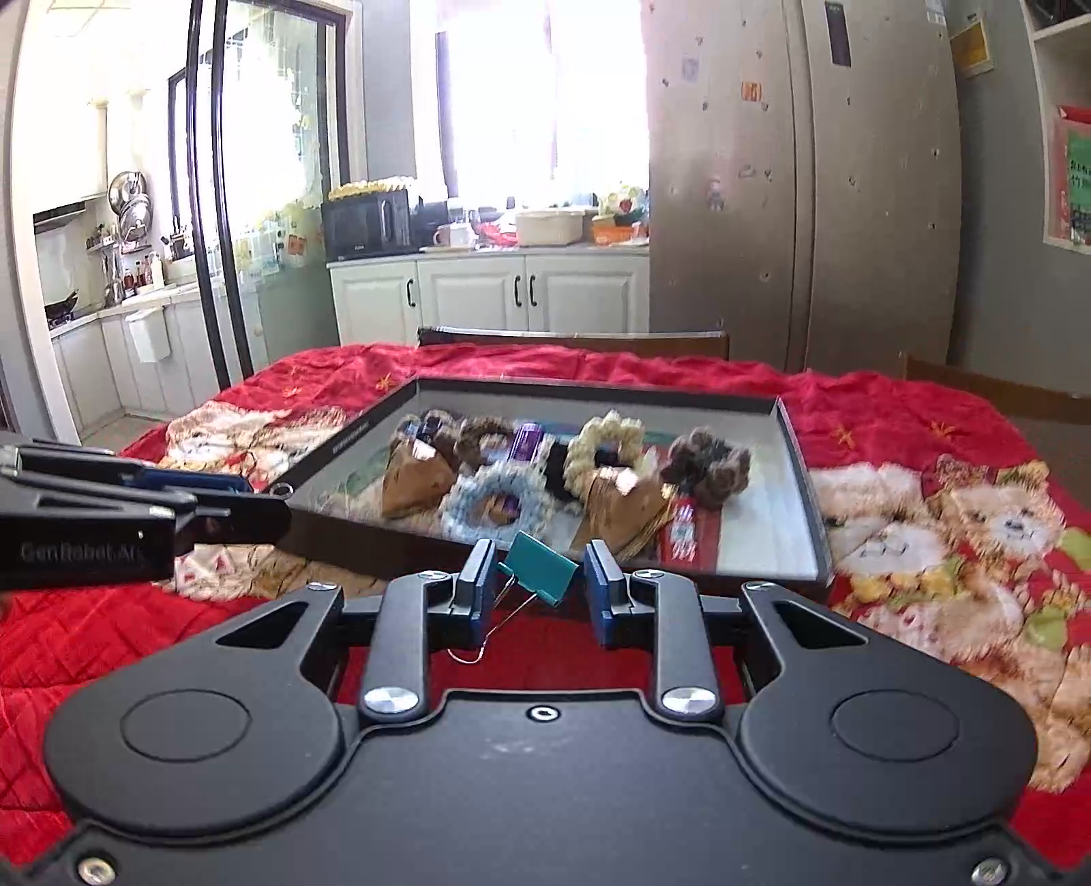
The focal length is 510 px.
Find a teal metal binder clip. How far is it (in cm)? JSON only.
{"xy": [547, 573], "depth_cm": 12.4}
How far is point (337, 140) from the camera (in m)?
2.01
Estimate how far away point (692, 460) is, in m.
0.31
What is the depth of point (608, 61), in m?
1.74
